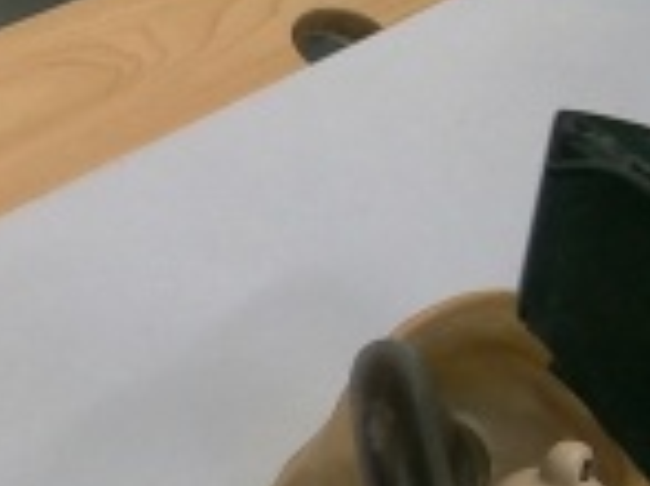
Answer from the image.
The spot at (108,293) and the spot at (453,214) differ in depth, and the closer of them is the spot at (108,293).
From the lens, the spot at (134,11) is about 42.4 cm away.
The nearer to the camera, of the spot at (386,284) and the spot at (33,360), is the spot at (33,360).
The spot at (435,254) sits 35.6 cm from the camera.
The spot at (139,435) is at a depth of 27.8 cm.
